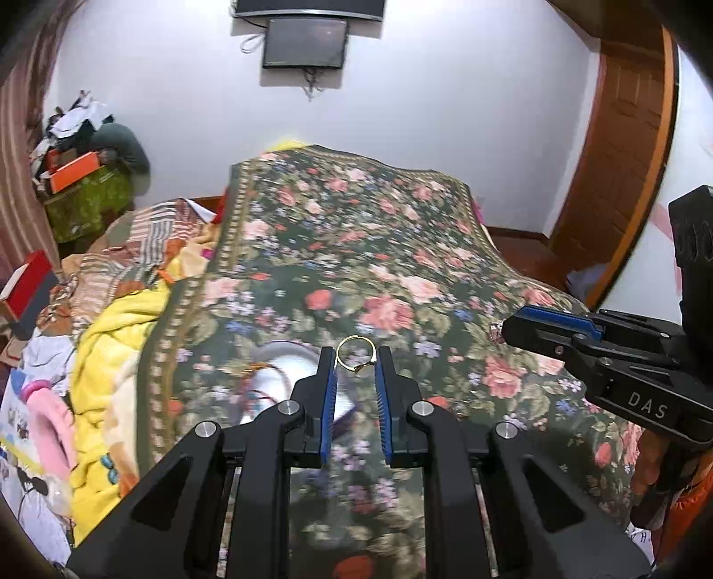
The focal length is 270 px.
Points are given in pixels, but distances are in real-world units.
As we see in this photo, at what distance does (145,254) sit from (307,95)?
1.073 m

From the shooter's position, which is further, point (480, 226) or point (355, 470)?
point (480, 226)

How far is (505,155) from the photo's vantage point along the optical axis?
150.9 centimetres

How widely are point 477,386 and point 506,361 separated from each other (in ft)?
0.192

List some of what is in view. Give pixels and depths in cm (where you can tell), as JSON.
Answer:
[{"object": "yellow fleece blanket", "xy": [116, 352]}, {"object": "small setting", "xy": [355, 356], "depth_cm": 27.1}, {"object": "dark green floral bedspread", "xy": [379, 267], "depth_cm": 36.4}]

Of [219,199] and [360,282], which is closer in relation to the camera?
[360,282]

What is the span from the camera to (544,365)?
0.869ft

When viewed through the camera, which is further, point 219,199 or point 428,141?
point 428,141

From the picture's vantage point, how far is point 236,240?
490 mm

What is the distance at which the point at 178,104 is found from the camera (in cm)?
96.4

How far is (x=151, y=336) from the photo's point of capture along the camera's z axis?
0.831 ft

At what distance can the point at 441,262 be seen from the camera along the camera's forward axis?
1.650ft

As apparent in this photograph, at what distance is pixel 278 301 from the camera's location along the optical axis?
309 mm

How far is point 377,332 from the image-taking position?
28.2cm

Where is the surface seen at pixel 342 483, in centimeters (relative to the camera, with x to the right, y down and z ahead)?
(-1.2, 15.4, 17.5)

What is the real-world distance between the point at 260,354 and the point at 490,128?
1.818 m

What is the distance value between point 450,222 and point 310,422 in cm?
77.6

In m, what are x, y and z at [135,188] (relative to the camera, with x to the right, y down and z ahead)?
(-1.355, -0.600, 1.175)
